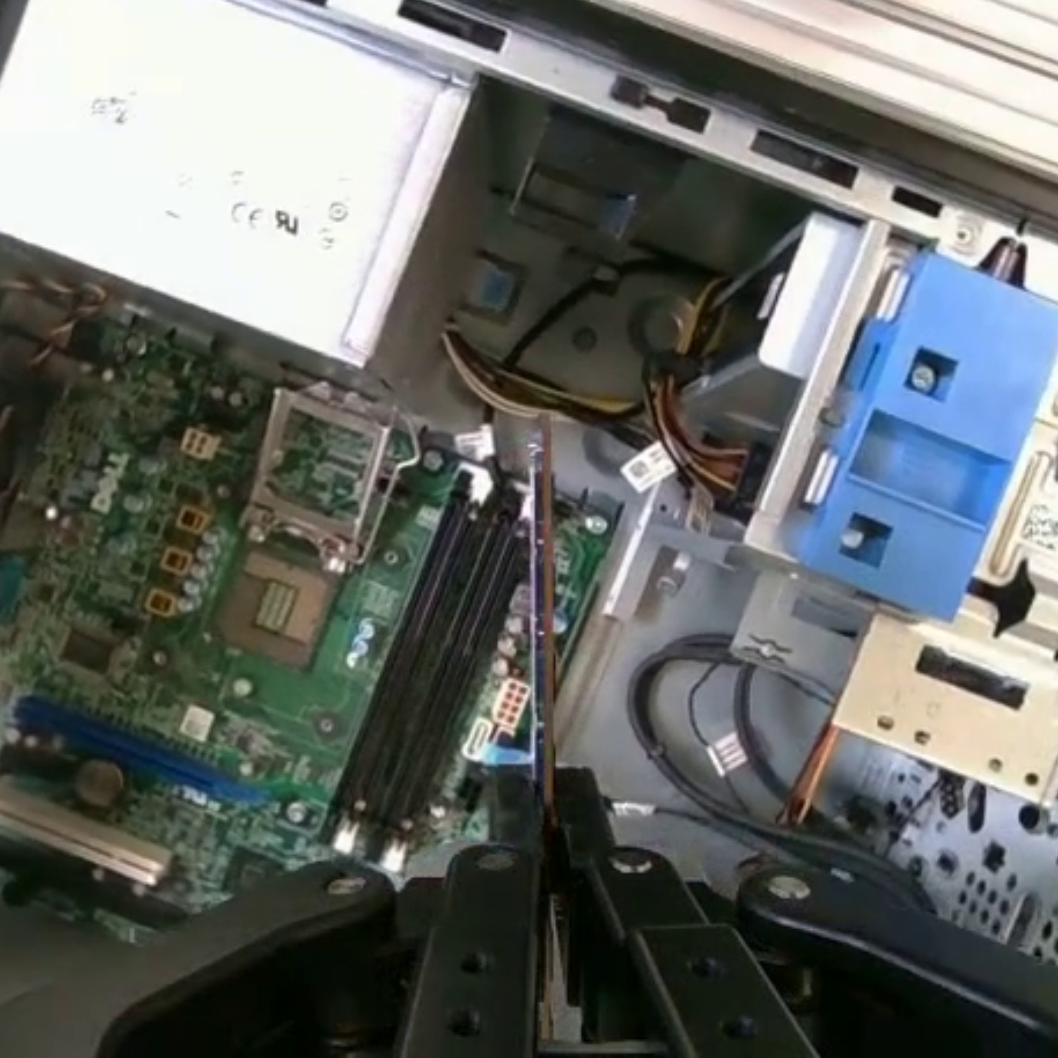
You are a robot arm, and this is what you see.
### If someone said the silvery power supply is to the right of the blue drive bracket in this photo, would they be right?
No.

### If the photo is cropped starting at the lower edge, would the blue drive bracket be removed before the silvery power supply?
Yes.

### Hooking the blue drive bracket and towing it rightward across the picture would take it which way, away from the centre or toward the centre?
Away from the centre.

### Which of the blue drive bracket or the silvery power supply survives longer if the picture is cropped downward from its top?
The blue drive bracket.

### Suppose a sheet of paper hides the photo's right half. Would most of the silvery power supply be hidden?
No.

